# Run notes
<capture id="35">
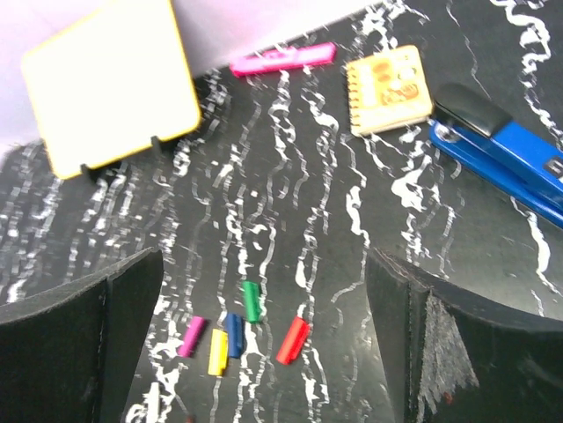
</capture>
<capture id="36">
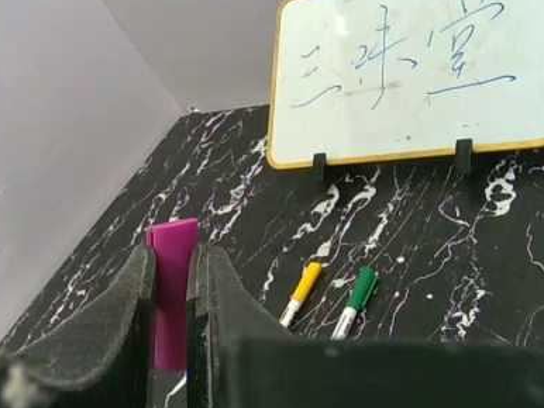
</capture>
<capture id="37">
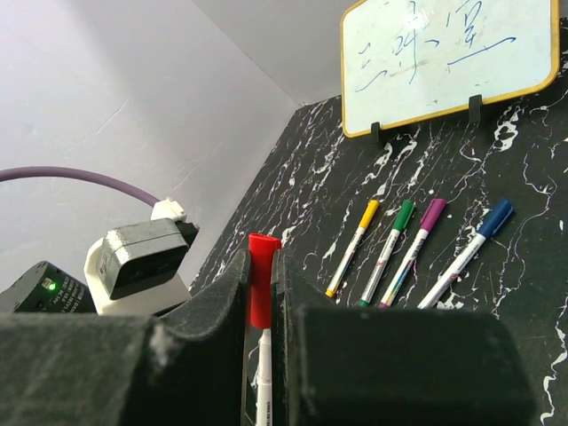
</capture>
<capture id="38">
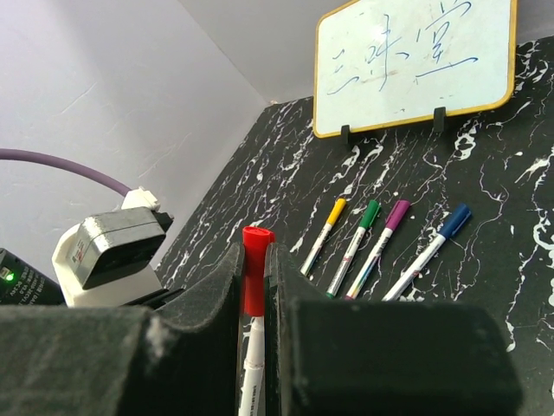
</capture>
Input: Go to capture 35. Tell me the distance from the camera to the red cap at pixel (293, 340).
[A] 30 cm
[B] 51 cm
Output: [A]
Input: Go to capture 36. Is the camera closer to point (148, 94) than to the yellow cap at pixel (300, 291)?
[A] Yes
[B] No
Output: [B]
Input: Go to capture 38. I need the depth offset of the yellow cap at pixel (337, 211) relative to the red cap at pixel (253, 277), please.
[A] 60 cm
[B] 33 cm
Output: [B]
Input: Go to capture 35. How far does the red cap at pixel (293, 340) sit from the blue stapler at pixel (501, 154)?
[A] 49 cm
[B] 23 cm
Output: [B]
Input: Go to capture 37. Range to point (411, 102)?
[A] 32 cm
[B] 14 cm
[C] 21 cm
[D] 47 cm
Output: [D]
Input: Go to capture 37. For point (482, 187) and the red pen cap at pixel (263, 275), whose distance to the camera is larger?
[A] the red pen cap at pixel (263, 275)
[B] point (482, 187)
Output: [B]
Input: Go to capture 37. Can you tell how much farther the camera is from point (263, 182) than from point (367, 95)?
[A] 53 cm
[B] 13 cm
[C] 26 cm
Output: [C]
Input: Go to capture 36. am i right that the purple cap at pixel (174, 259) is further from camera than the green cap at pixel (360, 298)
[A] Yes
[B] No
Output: [B]
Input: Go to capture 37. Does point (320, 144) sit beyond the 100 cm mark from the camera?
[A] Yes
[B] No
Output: [B]
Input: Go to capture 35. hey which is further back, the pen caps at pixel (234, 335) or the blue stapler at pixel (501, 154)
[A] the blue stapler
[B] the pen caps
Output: [B]
